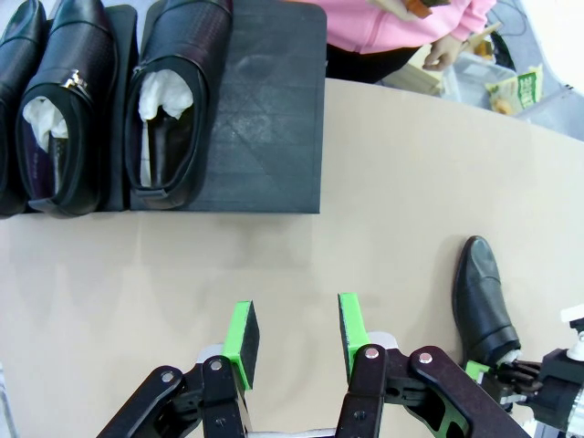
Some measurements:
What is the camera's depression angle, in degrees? 79
